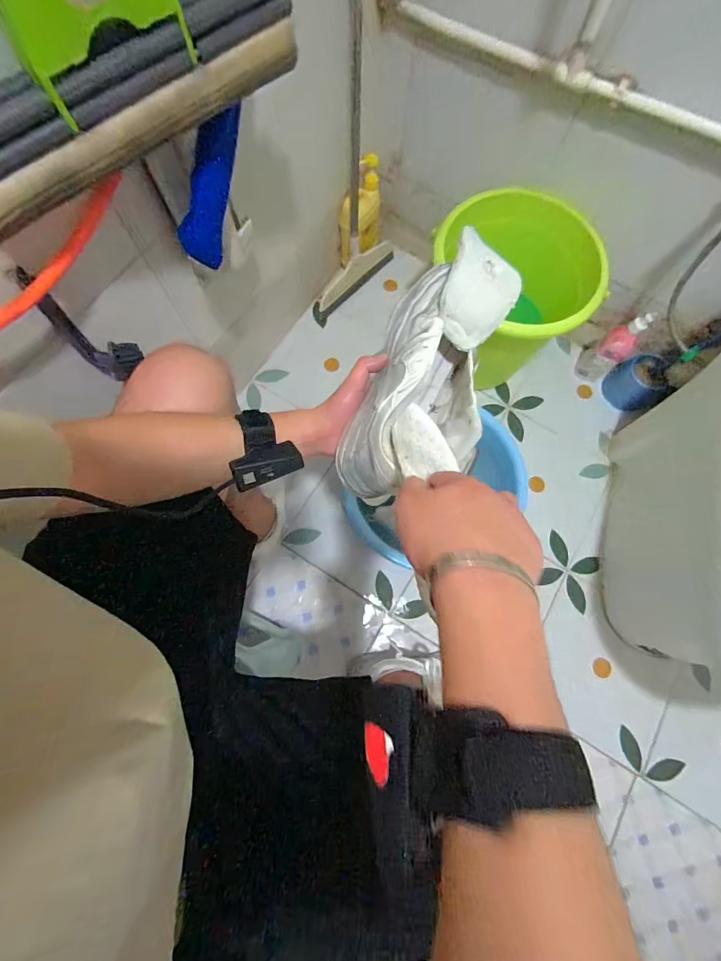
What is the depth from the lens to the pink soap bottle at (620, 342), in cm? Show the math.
Edges: (576, 374), (657, 313)
Actual span across the line of sight ≈ 24.6 cm
Apparent span = √((657 − 576)² + (374 − 313)²) = 101 px
Focal length ≈ 380 px
Depth = focal length × actual span / apparent span = 380 × 24.6 / 101 = 92.6 cm
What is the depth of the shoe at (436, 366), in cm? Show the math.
Edges: (479, 236), (367, 504)
Actual span across the line of sight ≈ 31.6 cm
Apparent span = √((479 − 367)² + (504 − 236)²) = 290 px
Depth = focal length × actual span / apparent span = 380 × 31.6 / 290 = 41.4 cm
